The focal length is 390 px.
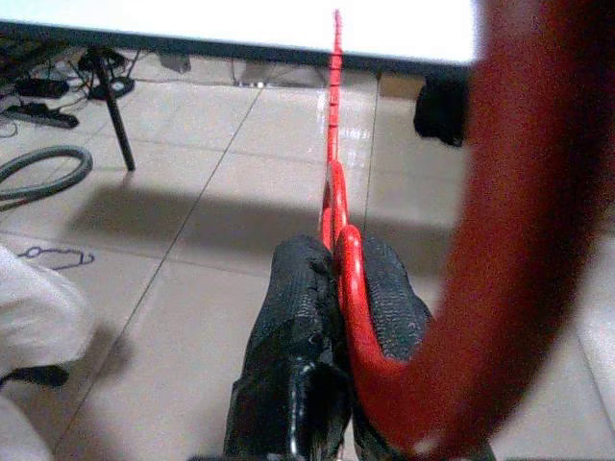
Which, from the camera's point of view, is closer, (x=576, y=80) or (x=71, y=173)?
(x=576, y=80)

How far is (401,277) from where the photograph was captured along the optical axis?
0.237ft

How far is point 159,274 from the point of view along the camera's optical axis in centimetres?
101.5

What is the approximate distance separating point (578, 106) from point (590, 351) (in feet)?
3.678

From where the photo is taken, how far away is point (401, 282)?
70 millimetres

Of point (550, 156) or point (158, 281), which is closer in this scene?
point (550, 156)

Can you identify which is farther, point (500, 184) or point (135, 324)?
point (135, 324)

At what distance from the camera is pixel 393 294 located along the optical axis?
0.066 metres

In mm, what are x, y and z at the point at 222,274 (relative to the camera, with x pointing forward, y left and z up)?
(1024, 225, -125)

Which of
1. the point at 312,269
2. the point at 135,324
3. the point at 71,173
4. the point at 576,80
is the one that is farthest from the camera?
the point at 71,173

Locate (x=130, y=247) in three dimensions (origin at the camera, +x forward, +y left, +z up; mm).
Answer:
(1035, 474, -55)

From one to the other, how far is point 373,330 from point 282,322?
0.047 feet

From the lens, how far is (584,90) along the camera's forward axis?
0.155ft

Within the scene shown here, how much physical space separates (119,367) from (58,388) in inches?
4.74

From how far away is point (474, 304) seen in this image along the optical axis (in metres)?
0.052

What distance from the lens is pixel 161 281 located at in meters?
1.001

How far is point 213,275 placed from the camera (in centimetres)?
102.4

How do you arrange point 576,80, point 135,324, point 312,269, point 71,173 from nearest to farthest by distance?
point 576,80
point 312,269
point 135,324
point 71,173

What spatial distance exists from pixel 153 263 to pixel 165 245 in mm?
59

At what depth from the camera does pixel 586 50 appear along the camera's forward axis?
47mm

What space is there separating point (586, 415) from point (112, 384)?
39.80 inches

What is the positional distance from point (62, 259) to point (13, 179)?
40.5 centimetres

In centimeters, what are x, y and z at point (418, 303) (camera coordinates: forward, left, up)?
(6.7, -1.9, -1.3)
